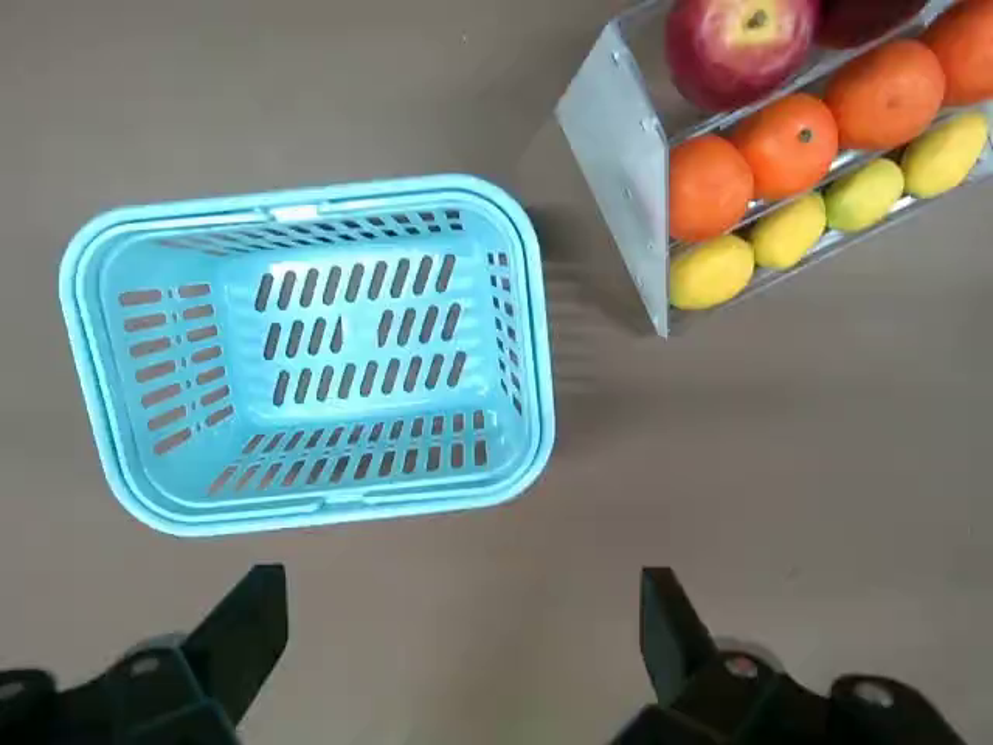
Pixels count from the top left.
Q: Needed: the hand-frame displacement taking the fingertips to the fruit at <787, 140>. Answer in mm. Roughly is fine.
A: 207 mm right, 185 mm up and 295 mm forward to get there.
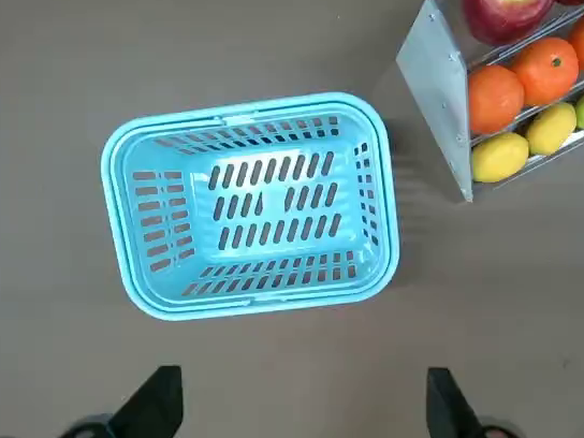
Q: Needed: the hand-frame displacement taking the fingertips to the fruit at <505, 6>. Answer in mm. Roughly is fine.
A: 158 mm right, 225 mm up and 237 mm forward to get there.
